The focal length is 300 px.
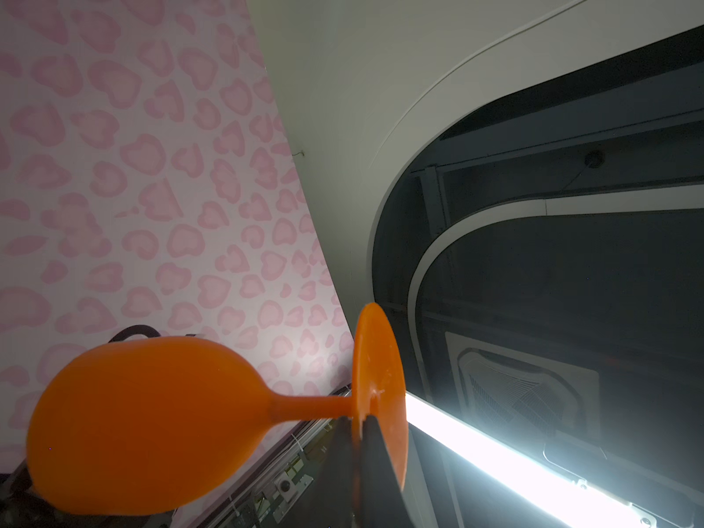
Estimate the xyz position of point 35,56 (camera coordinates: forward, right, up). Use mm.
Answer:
(471, -499, 308)

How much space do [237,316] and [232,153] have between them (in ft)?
1.17

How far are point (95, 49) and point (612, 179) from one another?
91.29 inches

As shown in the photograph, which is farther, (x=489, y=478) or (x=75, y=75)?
(x=489, y=478)

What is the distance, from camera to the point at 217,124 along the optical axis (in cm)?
64.9

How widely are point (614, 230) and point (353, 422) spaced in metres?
2.01

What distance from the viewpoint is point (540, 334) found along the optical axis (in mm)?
1846

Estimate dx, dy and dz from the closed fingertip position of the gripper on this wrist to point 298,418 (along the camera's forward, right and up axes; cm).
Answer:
(0.2, -1.8, 0.4)

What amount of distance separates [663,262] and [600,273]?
262 millimetres

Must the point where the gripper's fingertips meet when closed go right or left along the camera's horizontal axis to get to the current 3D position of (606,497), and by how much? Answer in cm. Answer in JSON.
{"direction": "right", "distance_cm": 39.7}

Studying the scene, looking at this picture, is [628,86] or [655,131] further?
[655,131]

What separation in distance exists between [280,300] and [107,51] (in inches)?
22.20

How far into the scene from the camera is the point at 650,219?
1.41 meters

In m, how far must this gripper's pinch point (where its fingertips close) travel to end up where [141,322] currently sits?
0.65

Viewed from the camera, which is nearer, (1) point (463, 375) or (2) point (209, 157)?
(2) point (209, 157)

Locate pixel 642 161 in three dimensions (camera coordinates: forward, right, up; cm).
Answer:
(161.0, 160.3, 52.9)

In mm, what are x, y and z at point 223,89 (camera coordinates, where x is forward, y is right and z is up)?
(650, -280, 358)

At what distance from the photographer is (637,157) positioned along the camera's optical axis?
161.6 cm

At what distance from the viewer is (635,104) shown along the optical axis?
137.8 centimetres

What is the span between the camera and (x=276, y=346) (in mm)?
781

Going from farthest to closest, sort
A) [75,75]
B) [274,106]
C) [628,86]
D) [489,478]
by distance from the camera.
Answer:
[628,86]
[274,106]
[489,478]
[75,75]

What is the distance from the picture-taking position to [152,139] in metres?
0.58

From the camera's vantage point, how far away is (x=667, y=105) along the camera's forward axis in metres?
1.31

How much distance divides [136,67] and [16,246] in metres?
0.35

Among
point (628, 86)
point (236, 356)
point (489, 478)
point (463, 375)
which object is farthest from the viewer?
point (463, 375)

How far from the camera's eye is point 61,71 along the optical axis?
0.49 metres

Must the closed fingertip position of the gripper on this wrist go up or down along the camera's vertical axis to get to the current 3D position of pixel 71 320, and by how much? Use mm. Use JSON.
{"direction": "down", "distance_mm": 42}
